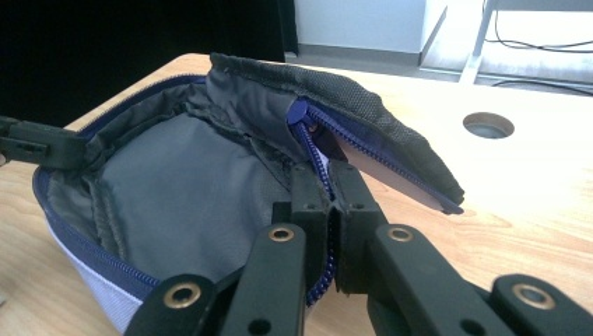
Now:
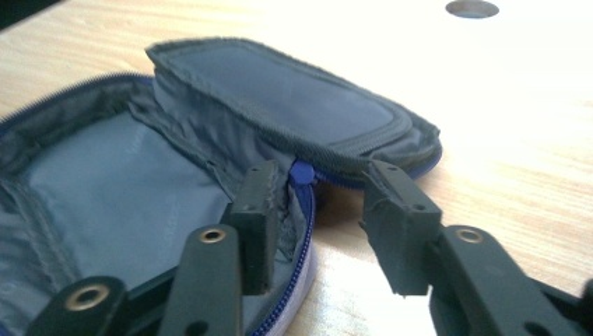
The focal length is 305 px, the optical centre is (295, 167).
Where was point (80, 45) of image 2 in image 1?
hidden
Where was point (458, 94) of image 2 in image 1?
[476, 228]
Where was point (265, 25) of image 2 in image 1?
hidden
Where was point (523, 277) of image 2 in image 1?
on the gripper
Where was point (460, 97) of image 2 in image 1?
[478, 232]
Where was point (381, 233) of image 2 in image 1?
on the gripper
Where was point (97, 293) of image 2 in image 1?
on the gripper
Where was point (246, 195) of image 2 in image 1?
on the gripper
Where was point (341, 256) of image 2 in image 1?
out of view
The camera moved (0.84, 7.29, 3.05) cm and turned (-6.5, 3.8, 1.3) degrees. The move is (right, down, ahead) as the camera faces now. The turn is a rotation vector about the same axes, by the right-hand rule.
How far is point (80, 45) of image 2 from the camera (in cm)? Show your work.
Match in image 1: hidden, so can't triangulate
Depth: about 35.0 cm
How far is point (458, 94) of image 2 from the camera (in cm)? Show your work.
Match in image 1: (476, 228)
Lens distortion: small
Without the rotation = (476, 228) rotated by (6.5, -3.8, -1.3) degrees = (448, 187)
Shift in y = 187 - 94 = 93 px
Pixels from centre = 187 - 167 = 20 px
Depth = (focal length * move down - pixels from centre * move ahead) / shift = (305 * 7.29 - 20 * 3.05) / 93 = (2223.45 - 61) / 93 = 2162.45 / 93 = 23.3 cm
